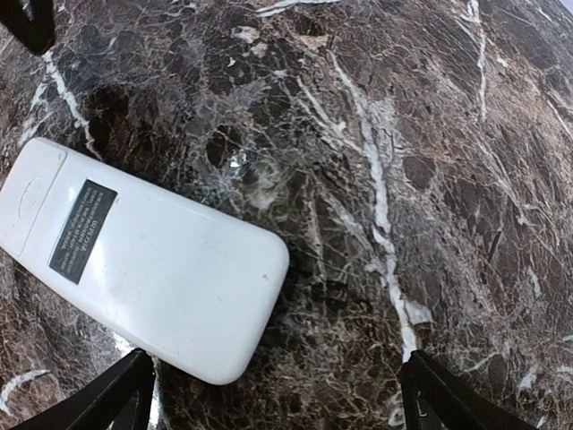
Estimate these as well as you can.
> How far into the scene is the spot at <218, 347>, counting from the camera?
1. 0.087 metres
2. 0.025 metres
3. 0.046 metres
1
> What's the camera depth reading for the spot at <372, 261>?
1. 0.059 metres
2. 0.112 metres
2
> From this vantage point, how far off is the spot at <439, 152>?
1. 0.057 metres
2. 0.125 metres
2
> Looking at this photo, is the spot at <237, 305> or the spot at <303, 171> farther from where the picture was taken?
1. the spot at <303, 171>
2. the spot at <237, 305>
1
